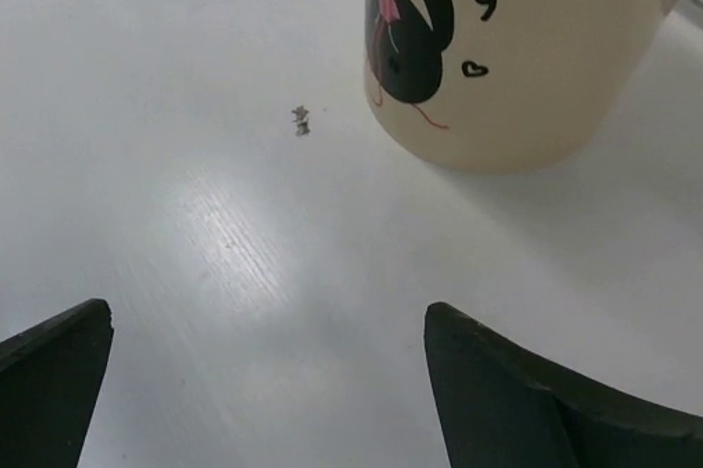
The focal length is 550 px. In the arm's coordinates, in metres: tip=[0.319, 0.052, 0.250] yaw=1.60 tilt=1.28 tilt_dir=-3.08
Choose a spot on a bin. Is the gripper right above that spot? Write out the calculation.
Bin: at (525, 39)
Spot straight below the gripper: (317, 413)
Offset right in the picture ≈ 0.125 m
Offset up in the picture ≈ 0.179 m
Picture right, in the arm's axes = (cos(yaw), sin(yaw)) = (cos(1.60), sin(1.60)) = (-0.029, 1.000)
Picture up, in the arm's axes = (-sin(yaw), cos(yaw)) = (-1.000, -0.029)
Move = offset right × picture right + offset up × picture up = 0.125 × (-0.029, 1.000) + 0.179 × (-1.000, -0.029) = (-0.183, 0.120) m
New position = tip + move = (0.319, 0.052) + (-0.183, 0.120) = (0.136, 0.172) m
Length of the move = √((-0.183)² + 0.120²) = 0.219 m
Lined up (within 0.02 m)? 0.219 ≥ 0.02, so no
